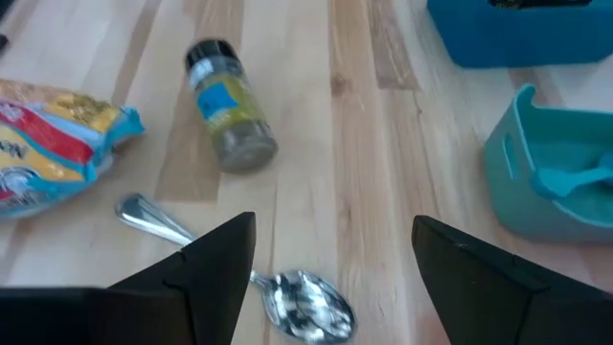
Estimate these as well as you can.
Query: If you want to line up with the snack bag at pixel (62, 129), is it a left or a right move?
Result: Left, as far as I can tell.
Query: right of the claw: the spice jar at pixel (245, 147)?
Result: No.
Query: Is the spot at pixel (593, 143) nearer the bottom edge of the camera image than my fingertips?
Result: No.
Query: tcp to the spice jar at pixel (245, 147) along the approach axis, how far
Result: Close to 10.3cm.
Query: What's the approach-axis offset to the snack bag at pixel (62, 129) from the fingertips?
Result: 9.9cm along the approach axis.
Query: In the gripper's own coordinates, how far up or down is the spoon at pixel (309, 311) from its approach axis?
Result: Go 8.4cm down.
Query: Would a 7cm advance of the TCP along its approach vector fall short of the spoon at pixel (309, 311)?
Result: No.
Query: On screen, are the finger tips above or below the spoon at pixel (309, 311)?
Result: The finger tips appear above the spoon at pixel (309, 311) in the 2D image.
